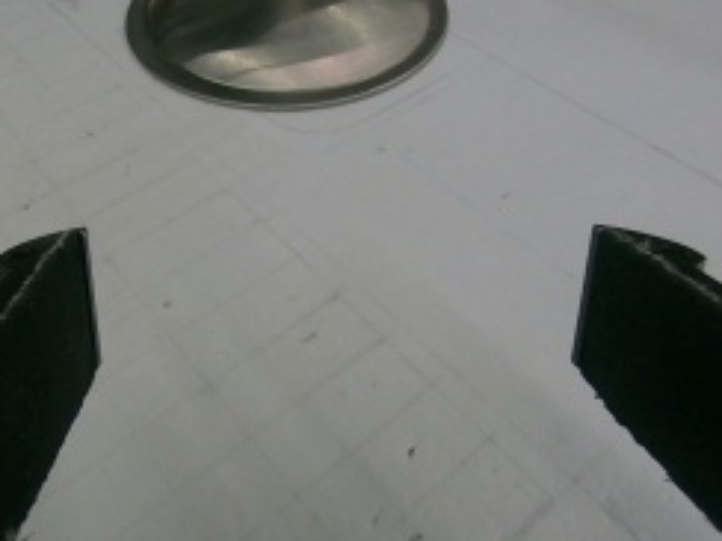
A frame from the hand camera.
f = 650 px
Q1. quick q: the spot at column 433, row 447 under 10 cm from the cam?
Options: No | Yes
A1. No

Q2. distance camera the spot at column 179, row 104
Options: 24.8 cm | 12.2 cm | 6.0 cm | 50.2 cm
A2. 24.8 cm

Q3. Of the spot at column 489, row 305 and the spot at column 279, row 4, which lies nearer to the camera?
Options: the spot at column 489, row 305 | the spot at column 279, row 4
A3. the spot at column 489, row 305

